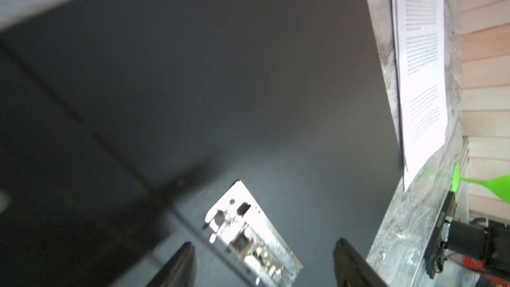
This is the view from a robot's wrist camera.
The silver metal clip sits 3.7 cm from the gripper's fingertips.
